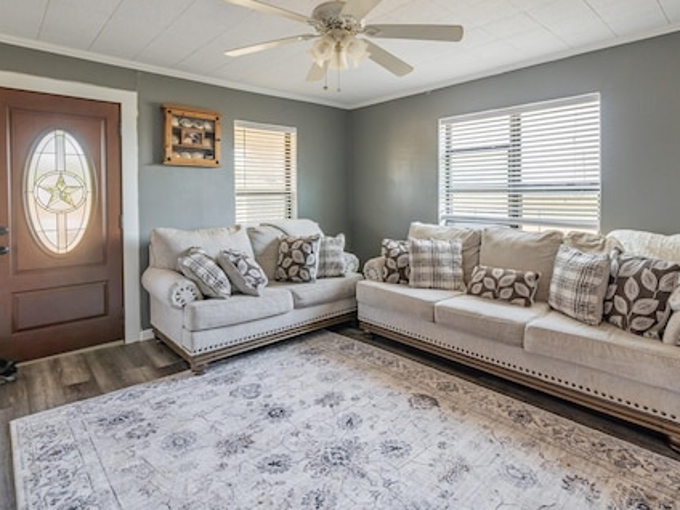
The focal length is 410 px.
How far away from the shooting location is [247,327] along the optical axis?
353 cm

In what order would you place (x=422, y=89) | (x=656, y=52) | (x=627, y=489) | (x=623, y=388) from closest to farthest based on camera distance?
(x=627, y=489)
(x=623, y=388)
(x=656, y=52)
(x=422, y=89)

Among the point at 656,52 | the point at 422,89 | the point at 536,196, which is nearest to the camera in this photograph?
the point at 656,52

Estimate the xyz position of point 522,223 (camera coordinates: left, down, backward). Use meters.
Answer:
(-1.79, -0.31, -3.75)

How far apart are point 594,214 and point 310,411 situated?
2.71 meters

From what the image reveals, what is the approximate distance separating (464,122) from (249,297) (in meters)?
2.78

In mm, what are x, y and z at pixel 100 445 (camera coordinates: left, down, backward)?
(1205, 969, -2474)

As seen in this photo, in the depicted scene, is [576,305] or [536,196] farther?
[536,196]

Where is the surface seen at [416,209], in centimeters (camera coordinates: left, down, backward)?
(-93, -55, -475)

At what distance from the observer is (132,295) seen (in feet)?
13.8

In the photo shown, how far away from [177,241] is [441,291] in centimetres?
239

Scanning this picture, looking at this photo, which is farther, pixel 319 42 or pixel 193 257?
pixel 193 257

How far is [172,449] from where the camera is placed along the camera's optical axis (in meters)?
2.37

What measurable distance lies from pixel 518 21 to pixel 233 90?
3061 millimetres

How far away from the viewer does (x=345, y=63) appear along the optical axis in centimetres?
244

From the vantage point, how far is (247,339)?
11.6ft

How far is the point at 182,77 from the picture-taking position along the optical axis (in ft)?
13.9

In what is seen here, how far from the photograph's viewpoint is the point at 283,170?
16.7ft

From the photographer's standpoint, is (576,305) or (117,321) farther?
(117,321)

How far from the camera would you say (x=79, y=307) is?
398 cm

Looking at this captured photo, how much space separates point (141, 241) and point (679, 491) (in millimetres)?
4311

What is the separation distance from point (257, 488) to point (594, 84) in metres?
3.60

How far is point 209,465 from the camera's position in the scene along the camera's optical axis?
221cm
